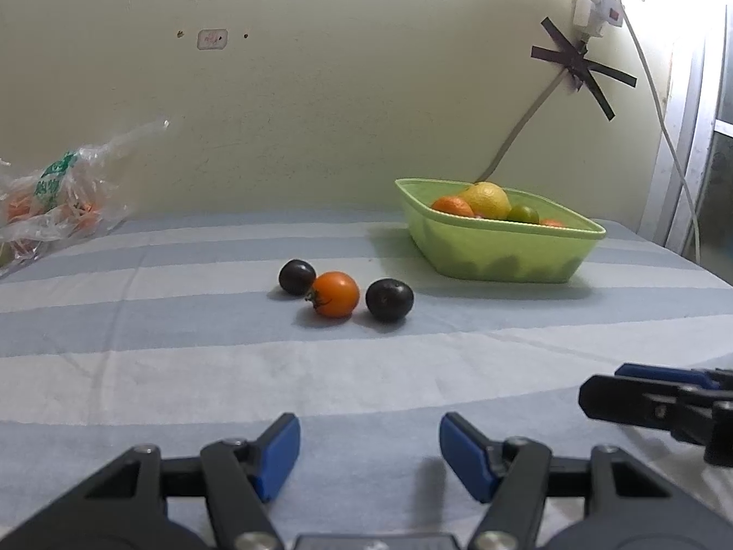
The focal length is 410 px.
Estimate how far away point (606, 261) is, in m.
0.410
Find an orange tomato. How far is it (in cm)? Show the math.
Position in the image: (334, 295)
Opposite edges: (313, 283), (356, 307)
Size in pixels = √((356 − 313)² + (307 − 283)²) = 49 px
True size ≈ 3.0 cm
Depth = focal length × true size ÷ size in pixels = 410 × 3.0 ÷ 49 = 25.1 cm
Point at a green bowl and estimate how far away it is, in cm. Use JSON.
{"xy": [465, 248], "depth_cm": 29.9}
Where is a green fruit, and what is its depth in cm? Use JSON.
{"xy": [517, 212], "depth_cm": 34.2}
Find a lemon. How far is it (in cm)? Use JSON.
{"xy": [489, 202], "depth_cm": 34.1}
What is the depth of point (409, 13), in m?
0.385
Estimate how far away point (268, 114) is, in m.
0.417
